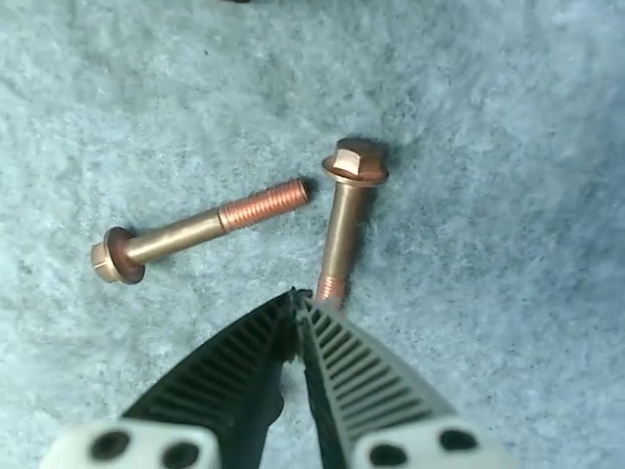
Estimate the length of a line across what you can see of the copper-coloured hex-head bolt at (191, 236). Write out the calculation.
Real size ≈ 6.5 cm
Opposite edges: (92, 263), (286, 212)
Apparent size = √((286 - 92)² + (263 - 212)²) = 201 px
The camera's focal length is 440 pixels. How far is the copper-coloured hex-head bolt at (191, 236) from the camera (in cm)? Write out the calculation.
Distance from the camera = focal length × real size / apparent size = 440 × 6.5 / 201 = 14.2 cm
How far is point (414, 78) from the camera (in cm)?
12.9
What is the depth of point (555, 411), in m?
0.18
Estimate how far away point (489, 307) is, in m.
0.16
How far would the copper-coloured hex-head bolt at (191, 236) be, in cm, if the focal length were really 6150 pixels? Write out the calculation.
Distance from the camera = focal length × real size / apparent size = 6150 × 6.5 / 201 = 198.9 cm
